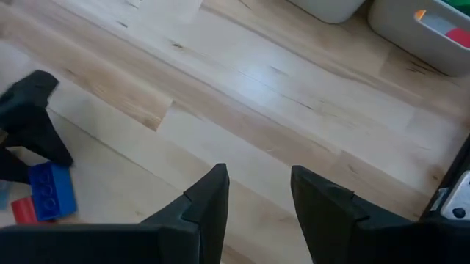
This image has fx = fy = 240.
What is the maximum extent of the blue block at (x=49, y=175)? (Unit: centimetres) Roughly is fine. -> 6
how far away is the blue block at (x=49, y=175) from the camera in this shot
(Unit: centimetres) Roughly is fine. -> 27
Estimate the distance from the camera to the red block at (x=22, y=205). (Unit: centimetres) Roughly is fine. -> 27
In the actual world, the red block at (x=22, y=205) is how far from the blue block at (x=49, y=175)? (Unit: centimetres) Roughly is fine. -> 4
